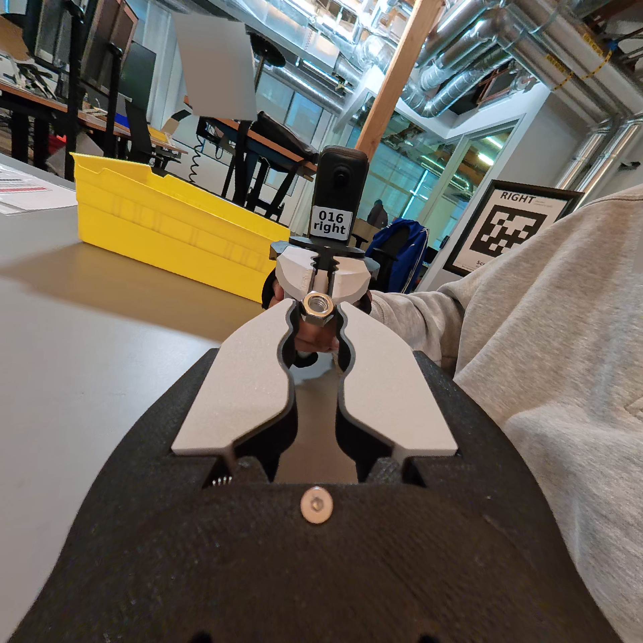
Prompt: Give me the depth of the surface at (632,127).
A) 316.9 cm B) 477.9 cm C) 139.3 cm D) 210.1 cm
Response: D)

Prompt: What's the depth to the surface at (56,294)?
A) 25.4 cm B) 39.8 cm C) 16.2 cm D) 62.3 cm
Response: A)

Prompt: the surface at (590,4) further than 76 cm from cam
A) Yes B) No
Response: A)

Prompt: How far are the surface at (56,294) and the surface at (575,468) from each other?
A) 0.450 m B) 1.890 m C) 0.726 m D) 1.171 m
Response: A)

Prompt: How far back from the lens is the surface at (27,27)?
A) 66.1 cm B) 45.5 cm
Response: A)

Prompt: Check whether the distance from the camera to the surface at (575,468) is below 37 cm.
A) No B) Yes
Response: B)

